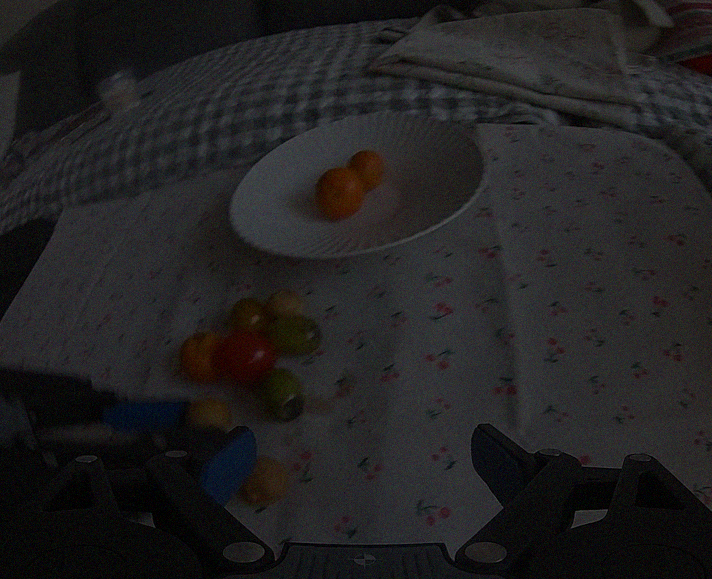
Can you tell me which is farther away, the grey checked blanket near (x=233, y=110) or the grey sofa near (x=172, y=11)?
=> The grey sofa.
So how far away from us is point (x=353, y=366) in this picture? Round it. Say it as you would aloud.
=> Twenty-six centimetres.
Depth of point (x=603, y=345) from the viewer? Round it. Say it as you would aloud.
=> Twenty-two centimetres.
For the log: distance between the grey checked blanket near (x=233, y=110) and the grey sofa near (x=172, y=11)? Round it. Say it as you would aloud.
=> Sixty-six centimetres.
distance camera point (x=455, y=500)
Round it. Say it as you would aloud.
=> Nineteen centimetres.
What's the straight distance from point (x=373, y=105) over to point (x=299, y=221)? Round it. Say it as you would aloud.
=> Eighteen centimetres.
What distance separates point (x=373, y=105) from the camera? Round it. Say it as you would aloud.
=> Forty-three centimetres.
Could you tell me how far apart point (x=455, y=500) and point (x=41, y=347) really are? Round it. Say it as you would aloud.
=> Forty-two centimetres.
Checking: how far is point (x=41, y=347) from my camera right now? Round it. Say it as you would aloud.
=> Thirty-four centimetres.
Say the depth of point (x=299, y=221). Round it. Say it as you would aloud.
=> Thirty-five centimetres.
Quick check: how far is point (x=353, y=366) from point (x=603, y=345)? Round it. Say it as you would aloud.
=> Sixteen centimetres.
